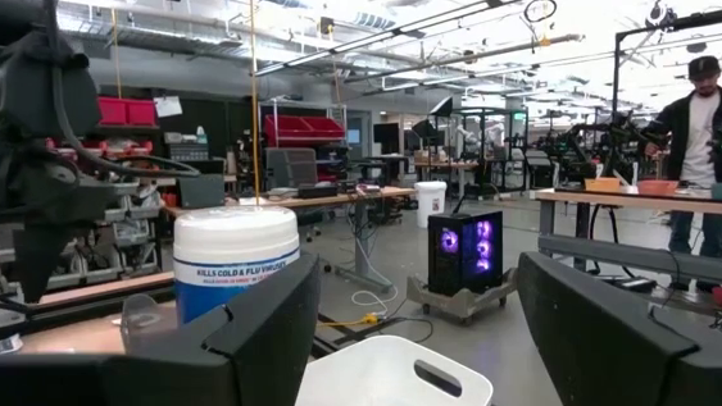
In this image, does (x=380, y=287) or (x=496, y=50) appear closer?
(x=380, y=287)

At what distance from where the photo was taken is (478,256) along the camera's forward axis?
7.347 ft

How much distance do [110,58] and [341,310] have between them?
4043 millimetres

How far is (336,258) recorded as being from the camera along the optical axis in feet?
12.009

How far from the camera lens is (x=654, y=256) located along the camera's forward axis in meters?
1.684

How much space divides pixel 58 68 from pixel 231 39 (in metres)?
4.796

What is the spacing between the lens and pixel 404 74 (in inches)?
208.90

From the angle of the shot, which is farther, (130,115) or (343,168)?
(343,168)

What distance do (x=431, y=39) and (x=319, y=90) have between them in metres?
1.571

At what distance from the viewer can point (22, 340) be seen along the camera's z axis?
25.80 inches

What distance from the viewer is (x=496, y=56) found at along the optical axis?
16.928 feet

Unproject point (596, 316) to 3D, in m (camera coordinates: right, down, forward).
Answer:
(0.042, 0.020, 0.071)

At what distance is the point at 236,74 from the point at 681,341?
217.29 inches

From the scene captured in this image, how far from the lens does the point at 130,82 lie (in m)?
4.671

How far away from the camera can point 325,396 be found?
0.364 m

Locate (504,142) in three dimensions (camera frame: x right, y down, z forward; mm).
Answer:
(1739, -730, 4945)

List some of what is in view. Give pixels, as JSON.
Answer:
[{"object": "person", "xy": [708, 118]}]

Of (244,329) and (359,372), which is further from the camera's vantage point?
(359,372)
